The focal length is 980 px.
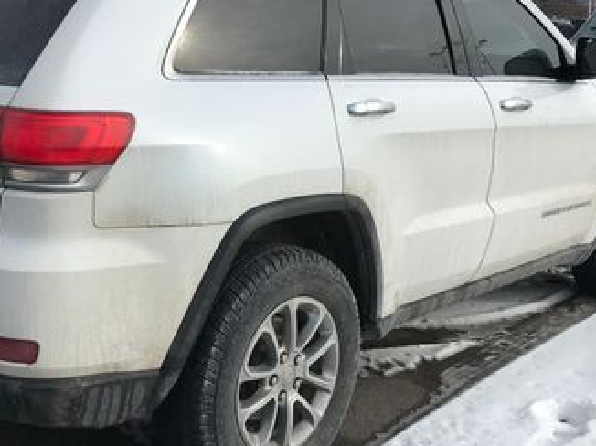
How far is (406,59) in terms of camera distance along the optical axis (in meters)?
3.67

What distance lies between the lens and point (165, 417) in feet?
9.78

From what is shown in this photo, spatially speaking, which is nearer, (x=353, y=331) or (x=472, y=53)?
(x=353, y=331)

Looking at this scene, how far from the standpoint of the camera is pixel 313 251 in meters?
3.28

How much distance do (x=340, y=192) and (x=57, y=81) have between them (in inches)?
41.2

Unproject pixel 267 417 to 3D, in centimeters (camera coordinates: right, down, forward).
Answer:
(-10, 62, 315)

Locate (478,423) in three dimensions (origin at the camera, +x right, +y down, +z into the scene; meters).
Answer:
(0.66, 0.73, 3.71)

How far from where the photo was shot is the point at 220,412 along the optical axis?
9.55 feet

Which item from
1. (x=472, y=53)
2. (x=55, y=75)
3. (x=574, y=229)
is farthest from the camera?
(x=574, y=229)

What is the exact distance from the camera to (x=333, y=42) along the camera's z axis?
334cm

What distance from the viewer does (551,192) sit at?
4.45 meters

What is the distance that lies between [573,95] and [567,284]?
1.53m

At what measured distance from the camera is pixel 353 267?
345cm

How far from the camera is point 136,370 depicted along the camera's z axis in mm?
2692

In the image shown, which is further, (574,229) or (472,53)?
(574,229)

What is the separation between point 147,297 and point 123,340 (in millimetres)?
133

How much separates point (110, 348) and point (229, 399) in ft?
1.54

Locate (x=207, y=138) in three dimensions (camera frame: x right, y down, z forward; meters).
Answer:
(-0.25, -0.24, 2.71)

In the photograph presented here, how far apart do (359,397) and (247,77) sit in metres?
1.65

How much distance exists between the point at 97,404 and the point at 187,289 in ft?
1.29

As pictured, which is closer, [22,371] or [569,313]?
[22,371]

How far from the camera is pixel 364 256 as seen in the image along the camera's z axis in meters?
3.38

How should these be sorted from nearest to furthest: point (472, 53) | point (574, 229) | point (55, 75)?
point (55, 75)
point (472, 53)
point (574, 229)
